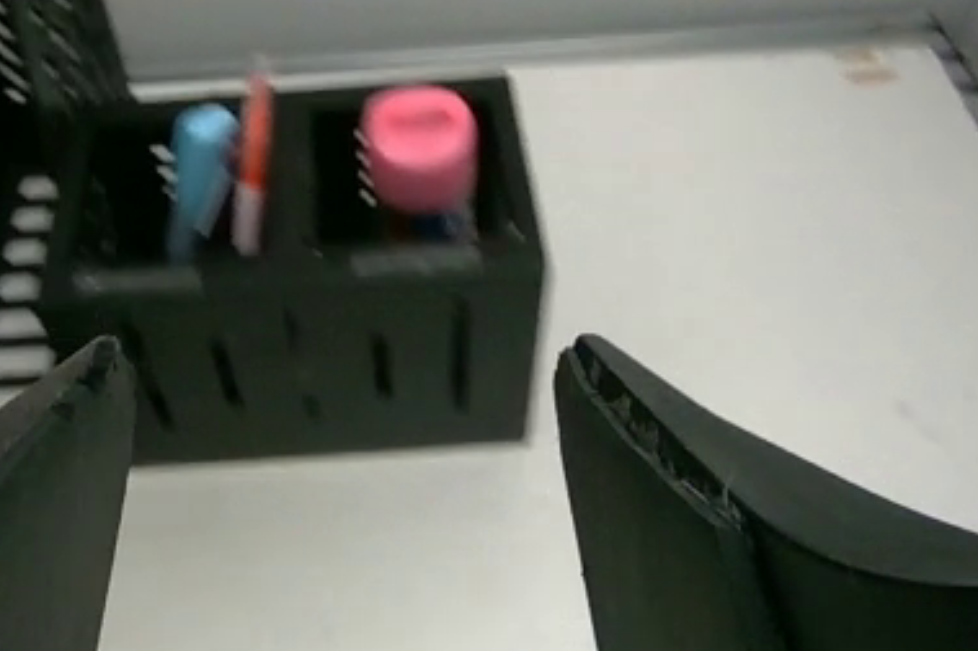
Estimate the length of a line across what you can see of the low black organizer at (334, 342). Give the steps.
Physical size ≈ 17.7 cm
Edges: (45, 290), (542, 256)
Size in the image = √((542 − 45)² + (290 − 256)²) = 498 px
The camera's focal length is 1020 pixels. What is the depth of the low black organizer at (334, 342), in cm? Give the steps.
Distance from the camera = focal length × physical size / size in the image = 1020 × 17.7 / 498 = 36.3 cm
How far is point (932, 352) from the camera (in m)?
0.470
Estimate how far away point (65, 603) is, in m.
0.111
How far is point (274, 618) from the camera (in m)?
0.409
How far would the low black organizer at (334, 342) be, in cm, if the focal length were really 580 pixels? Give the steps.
Distance from the camera = focal length × physical size / size in the image = 580 × 17.7 / 498 = 20.6 cm
